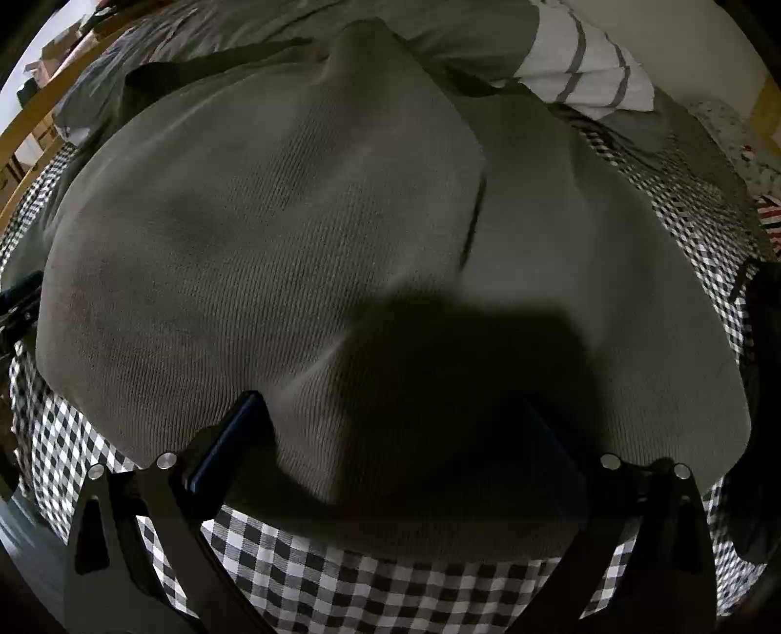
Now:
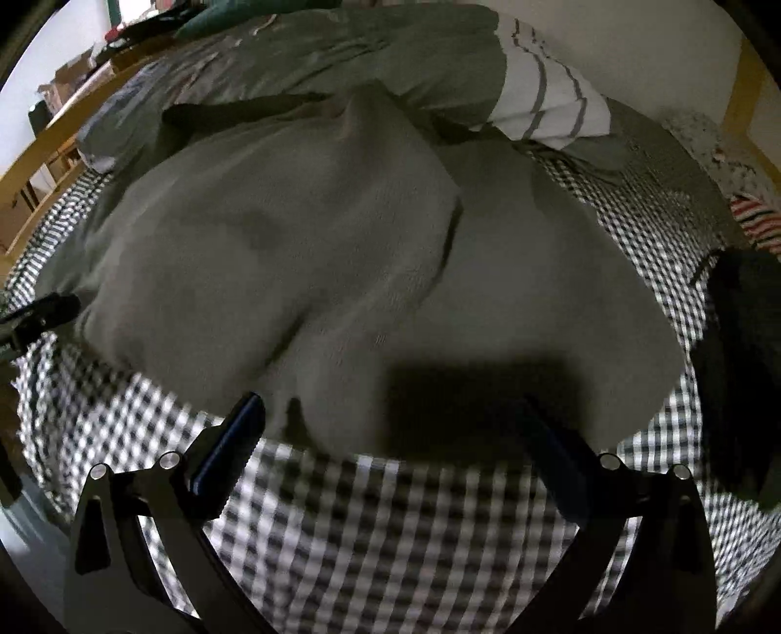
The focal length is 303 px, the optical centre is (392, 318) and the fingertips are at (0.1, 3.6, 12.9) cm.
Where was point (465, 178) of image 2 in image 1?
[488, 138]
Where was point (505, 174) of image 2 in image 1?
[539, 138]
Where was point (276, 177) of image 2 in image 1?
[231, 137]
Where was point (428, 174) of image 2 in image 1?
[443, 130]
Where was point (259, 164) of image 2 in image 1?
[212, 121]
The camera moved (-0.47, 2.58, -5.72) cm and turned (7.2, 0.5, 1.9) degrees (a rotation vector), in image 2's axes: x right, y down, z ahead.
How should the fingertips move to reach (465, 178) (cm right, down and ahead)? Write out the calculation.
Same point in image 1: (488, 138)
Lens distortion: too large to triangulate
Depth by eye ≈ 21.8 cm
Right of the camera ≈ 5.8 cm
Down from the camera ≈ -11.1 cm
Offset = (right, down, depth) − fingertips = (5.8, -11.1, 21.8) − (0.1, 3.6, 12.9) = (5.7, -14.7, 8.9) cm
Would closing now pinch that exact spot? no
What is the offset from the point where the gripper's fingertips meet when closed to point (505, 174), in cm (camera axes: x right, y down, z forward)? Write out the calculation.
Same point in image 1: (539, 138)
Lens distortion: too large to triangulate
Depth by eye ≈ 22.2 cm
Right of the camera ≈ 9.6 cm
Down from the camera ≈ -12.1 cm
Offset = (right, down, depth) − fingertips = (9.6, -12.1, 22.2) − (0.1, 3.6, 12.9) = (9.5, -15.7, 9.3) cm
Would closing now pinch that exact spot? no
